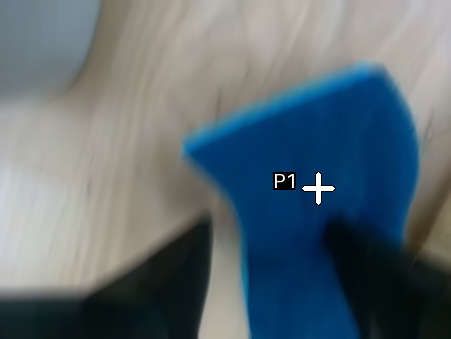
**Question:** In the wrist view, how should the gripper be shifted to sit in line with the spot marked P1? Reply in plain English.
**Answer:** It needs 1.7 cm to the right and 1.5 cm up.

